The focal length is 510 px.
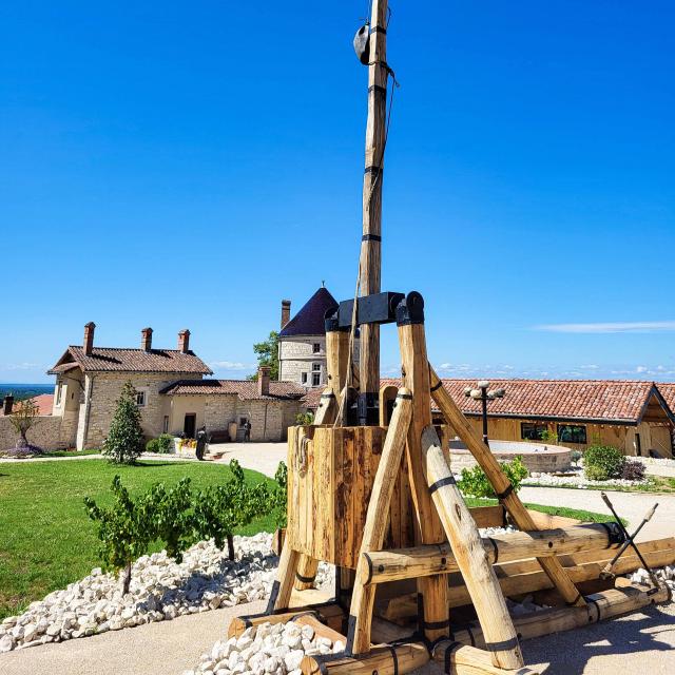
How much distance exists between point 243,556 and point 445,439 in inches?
175

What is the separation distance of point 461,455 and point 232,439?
60.1 feet

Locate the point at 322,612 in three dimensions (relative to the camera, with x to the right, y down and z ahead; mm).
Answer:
(-141, 2530, 4684)

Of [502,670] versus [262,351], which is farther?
[262,351]

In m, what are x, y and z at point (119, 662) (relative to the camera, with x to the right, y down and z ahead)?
(-1.92, 2.86, 4.48)

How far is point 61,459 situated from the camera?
76.2 ft

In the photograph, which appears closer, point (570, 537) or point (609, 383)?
point (570, 537)

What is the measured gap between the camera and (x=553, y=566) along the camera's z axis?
4832 millimetres

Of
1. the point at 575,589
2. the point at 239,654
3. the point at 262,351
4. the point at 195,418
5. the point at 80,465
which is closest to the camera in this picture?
the point at 239,654

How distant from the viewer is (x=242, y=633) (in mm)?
4359

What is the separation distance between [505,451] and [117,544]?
15542 mm

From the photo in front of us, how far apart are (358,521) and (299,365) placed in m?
33.9

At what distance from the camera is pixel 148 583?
6.36m

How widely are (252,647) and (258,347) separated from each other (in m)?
49.0

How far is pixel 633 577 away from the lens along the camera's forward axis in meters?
6.24

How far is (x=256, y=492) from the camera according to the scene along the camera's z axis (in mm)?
7555

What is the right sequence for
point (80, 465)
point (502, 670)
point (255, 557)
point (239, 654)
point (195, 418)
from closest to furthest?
point (502, 670) < point (239, 654) < point (255, 557) < point (80, 465) < point (195, 418)

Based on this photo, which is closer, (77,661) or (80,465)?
(77,661)

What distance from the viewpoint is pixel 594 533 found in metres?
5.01

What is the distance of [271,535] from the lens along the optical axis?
8.73 metres

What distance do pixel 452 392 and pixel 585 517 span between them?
17.2m

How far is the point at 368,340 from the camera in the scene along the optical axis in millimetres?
4758

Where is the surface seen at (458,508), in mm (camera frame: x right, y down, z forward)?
(913, 1295, 3844)
